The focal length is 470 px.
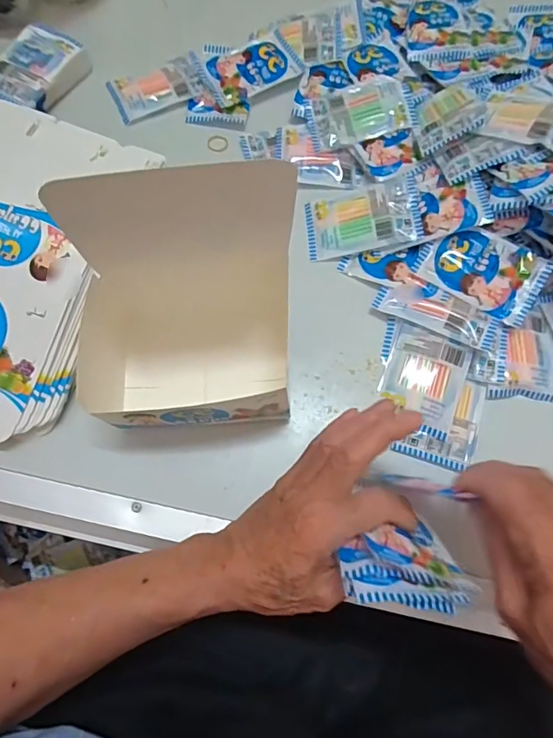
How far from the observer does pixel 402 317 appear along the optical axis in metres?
0.418

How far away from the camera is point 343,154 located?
473mm

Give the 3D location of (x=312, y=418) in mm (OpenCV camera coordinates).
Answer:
(30, 42, 401)

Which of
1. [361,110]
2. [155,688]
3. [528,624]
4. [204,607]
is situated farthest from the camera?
[361,110]

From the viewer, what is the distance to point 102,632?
288 mm

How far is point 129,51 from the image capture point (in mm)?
566

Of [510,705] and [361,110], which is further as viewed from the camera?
[361,110]

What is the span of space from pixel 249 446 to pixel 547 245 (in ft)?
1.016

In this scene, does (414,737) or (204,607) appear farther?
(414,737)

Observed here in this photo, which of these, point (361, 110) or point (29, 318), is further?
point (361, 110)

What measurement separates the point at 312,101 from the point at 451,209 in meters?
0.192

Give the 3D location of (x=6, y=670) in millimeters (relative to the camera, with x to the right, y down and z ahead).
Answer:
(-157, 175, 275)

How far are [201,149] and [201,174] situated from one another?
0.250 meters

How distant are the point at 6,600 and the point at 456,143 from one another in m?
0.499

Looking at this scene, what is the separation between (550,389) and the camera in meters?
0.405

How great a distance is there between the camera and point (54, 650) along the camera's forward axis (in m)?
0.280

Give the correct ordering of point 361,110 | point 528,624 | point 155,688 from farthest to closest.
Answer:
1. point 361,110
2. point 155,688
3. point 528,624

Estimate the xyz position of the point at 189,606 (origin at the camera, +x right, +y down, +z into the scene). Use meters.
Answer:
(-0.056, 0.153, 0.304)

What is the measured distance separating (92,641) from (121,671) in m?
0.103

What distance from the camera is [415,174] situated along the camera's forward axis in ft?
1.450

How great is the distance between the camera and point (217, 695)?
1.235ft

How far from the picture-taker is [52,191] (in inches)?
9.64
